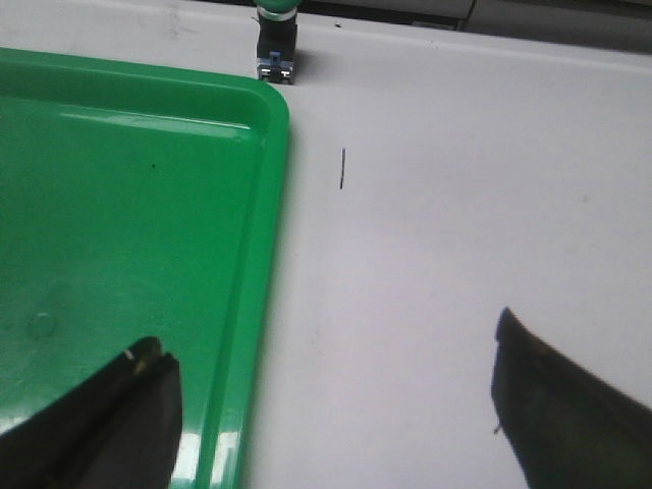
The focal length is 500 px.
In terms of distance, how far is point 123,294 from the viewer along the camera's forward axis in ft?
1.038

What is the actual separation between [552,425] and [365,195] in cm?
29.1

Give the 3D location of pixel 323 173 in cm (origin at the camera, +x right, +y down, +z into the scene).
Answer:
(0.0, -4.4, 37.7)

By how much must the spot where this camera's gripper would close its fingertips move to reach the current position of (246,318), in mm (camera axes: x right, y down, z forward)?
(-47, 18, 173)

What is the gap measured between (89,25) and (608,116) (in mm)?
449

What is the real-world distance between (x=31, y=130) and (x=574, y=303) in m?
0.403

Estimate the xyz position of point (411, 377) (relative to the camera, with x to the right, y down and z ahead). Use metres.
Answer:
(0.054, 0.089, 0.310)

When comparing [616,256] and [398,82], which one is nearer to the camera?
[616,256]

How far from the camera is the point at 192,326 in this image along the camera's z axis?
31.1cm

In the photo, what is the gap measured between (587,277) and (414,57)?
0.766 feet

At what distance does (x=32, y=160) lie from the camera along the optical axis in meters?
0.357

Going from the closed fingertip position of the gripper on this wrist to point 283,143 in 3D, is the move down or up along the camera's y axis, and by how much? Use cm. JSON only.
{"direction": "up", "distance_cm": 9.5}

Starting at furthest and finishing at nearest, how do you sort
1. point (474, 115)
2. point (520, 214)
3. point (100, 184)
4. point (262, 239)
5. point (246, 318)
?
point (474, 115), point (520, 214), point (100, 184), point (262, 239), point (246, 318)

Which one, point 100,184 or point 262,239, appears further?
point 100,184

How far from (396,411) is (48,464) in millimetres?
257

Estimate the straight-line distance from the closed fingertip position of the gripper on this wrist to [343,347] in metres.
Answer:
0.202

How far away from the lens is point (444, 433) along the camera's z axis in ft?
0.971

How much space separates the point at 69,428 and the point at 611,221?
1.309ft

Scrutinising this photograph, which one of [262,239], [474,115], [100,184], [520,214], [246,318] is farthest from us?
[474,115]

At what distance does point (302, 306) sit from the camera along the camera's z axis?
12.78 inches

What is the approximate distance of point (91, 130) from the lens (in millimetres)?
374

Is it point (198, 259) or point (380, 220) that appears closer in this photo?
point (198, 259)

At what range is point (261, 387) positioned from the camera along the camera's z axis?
298mm

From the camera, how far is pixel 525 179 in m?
0.393

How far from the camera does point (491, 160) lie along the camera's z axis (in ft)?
1.308

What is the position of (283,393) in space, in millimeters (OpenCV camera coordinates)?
(-23, 95, 297)

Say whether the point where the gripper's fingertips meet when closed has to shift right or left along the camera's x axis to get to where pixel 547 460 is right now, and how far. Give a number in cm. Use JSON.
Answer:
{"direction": "right", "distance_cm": 3.7}
